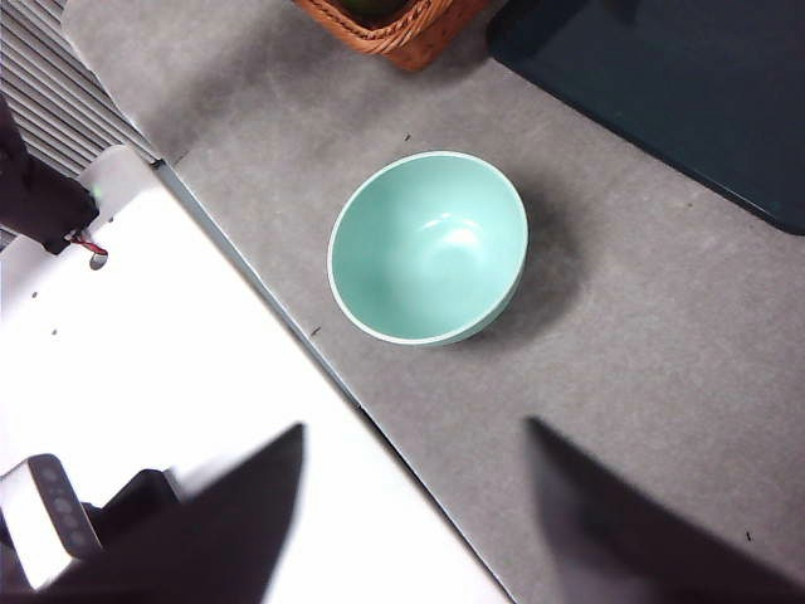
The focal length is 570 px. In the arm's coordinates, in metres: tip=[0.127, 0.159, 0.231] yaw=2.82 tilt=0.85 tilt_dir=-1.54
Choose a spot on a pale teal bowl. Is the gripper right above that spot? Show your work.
Pale teal bowl: pixel (429, 242)
Where the gripper would land: (555, 505)
Offset right in the picture ~ -0.063 m
Offset up in the picture ~ 0.164 m
Picture right, in the arm's axes = (cos(yaw), sin(yaw)) = (cos(2.82), sin(2.82)) = (-0.949, 0.316)
Picture up, in the arm's axes = (-sin(yaw), cos(yaw)) = (-0.316, -0.949)
Move = offset right * picture right + offset up * picture up = -0.063 * (-0.949, 0.316) + 0.164 * (-0.316, -0.949) = (0.008, -0.176) m
Goal = tip + move = (0.127, 0.159) + (0.008, -0.176) = (0.135, -0.017) m
Length of the move = sqrt(0.008**2 + (-0.176)**2) = 0.176 m
Lined up (within 0.02 m)? 0.176 >= 0.02, so no
